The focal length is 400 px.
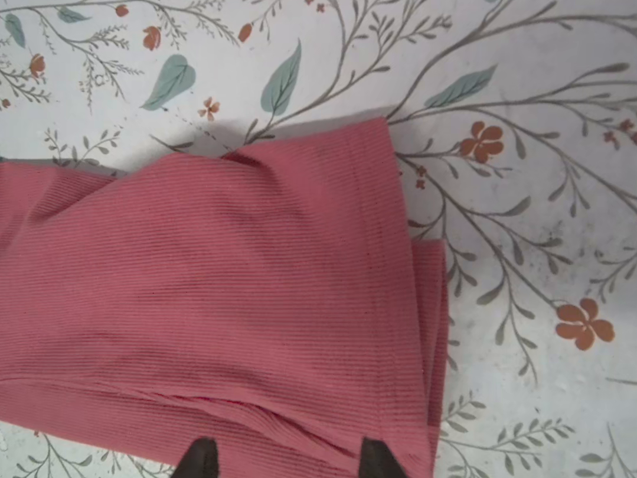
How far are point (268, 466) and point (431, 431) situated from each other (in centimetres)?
7.0

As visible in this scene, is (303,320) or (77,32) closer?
(303,320)

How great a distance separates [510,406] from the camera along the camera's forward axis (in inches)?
6.62

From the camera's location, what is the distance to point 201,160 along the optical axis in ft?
0.58

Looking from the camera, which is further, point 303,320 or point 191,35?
point 191,35

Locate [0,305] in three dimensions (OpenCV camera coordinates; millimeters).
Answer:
(-171, 34, 200)

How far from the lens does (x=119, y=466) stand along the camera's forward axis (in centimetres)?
21.1

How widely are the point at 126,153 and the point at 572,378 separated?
0.23 meters

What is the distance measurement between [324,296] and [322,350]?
0.79 inches

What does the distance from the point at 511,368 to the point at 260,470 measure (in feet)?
0.37

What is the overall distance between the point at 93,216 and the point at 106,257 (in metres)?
0.02

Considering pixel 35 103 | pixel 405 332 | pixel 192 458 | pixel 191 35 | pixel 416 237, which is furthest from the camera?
pixel 35 103

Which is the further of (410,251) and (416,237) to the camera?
(416,237)

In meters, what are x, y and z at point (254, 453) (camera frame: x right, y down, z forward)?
(-0.029, 0.087, 0.171)

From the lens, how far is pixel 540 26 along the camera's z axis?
163 millimetres

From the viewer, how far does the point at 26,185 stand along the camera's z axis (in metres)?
0.21

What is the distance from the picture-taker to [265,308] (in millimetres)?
168

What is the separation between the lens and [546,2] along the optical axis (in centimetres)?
16.2

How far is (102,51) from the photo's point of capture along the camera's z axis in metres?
0.21

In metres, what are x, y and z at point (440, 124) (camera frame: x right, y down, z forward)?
(0.051, -0.045, 0.172)

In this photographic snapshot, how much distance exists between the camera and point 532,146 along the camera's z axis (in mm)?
164

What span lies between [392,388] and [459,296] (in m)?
0.05

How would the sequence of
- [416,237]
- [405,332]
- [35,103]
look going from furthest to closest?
[35,103] → [416,237] → [405,332]
